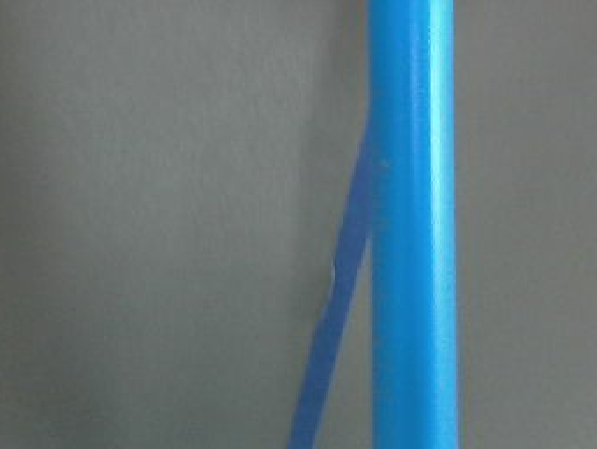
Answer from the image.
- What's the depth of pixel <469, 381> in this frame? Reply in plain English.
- Looking through the camera, pixel <469, 381> is about 31.4cm away.
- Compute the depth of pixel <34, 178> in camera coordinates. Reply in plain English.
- Pixel <34, 178> appears at a camera distance of 25.8cm.
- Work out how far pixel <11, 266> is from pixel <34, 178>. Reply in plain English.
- Pixel <11, 266> and pixel <34, 178> are 3.6cm apart.
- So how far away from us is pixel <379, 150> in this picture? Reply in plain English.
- Along the camera's viewing axis, pixel <379, 150> is 13.9cm out.
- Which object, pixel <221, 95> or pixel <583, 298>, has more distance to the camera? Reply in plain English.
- Of pixel <221, 95> and pixel <583, 298>, the one with the larger depth is pixel <583, 298>.
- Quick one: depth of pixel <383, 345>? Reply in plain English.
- Seen from the camera, pixel <383, 345> lies at a depth of 14.4cm.
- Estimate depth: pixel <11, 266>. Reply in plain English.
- Seen from the camera, pixel <11, 266> lies at a depth of 27.6cm.
